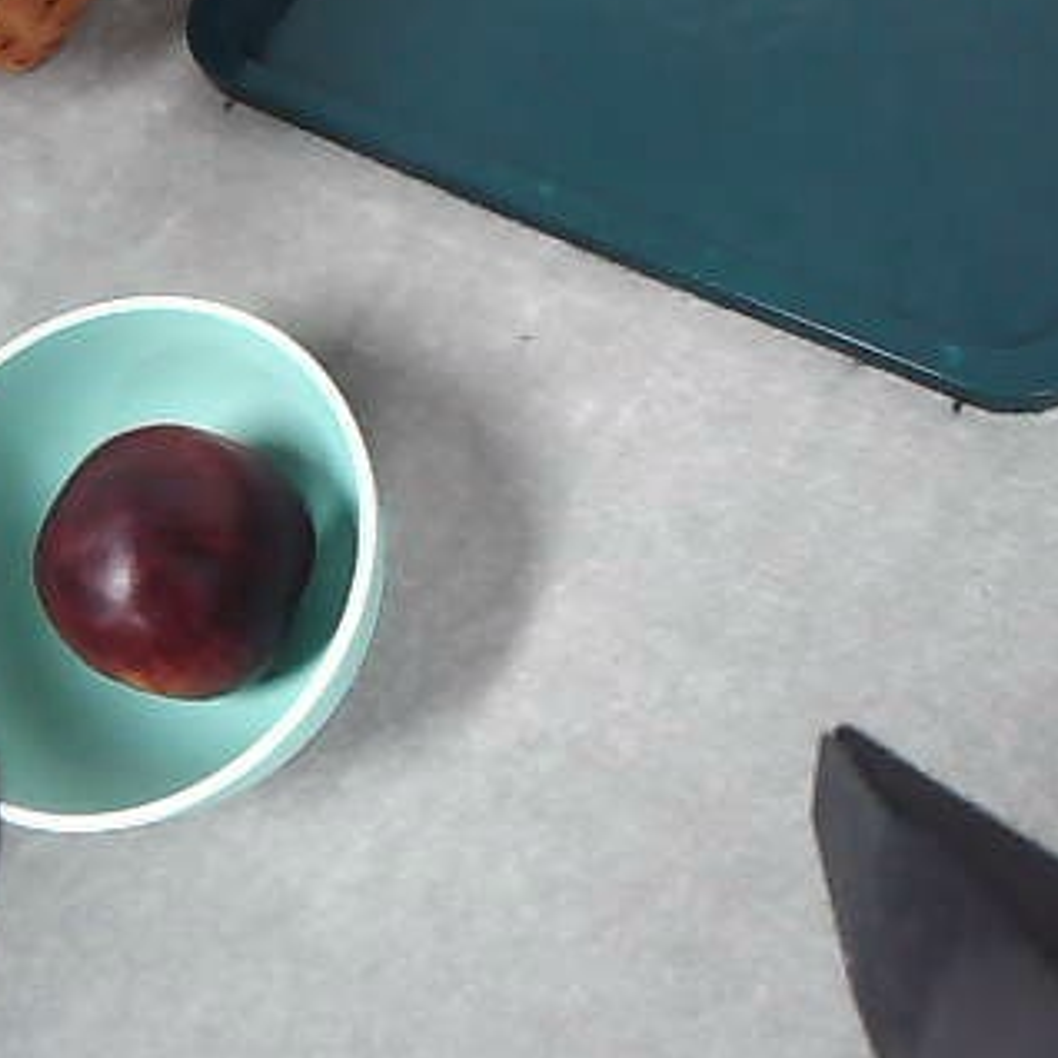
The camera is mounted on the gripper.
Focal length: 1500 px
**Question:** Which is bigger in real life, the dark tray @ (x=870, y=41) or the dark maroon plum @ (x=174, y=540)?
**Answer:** the dark tray

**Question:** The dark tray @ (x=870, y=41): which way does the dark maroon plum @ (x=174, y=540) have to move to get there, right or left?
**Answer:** right

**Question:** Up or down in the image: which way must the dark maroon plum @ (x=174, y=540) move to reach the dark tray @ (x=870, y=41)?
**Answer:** up

